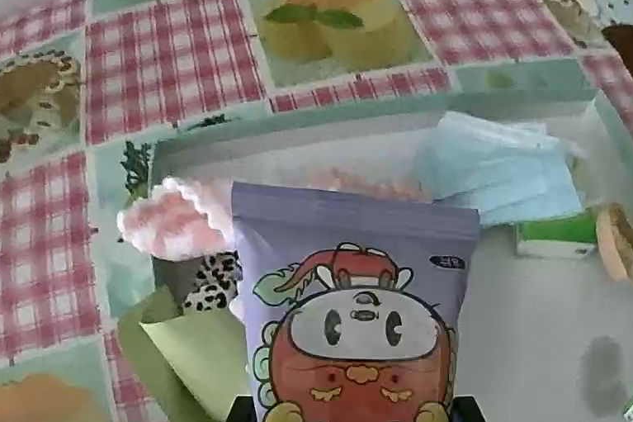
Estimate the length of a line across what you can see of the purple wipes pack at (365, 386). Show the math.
Actual span ≈ 4.4 cm
Endpoints: (251, 386), (451, 386)
Span in the image = 451 - 251 = 200 px
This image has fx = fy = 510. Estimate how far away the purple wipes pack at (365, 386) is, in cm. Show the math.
Distance from the camera = focal length · actual span / span in the image = 510 · 4.4 / 200 = 11.2 cm
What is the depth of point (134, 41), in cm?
31.4
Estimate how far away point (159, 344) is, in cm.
20.5
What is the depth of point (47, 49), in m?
0.308
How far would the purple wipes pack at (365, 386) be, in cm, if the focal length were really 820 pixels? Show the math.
Distance from the camera = focal length · actual span / span in the image = 820 · 4.4 / 200 = 18.0 cm
